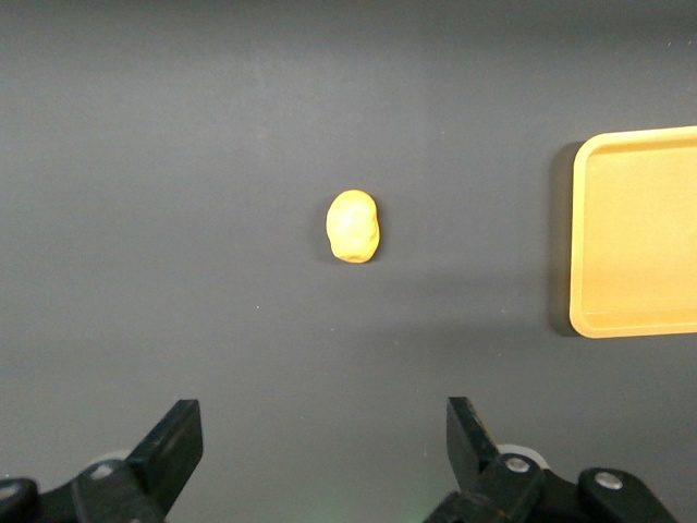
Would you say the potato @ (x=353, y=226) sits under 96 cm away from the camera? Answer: yes
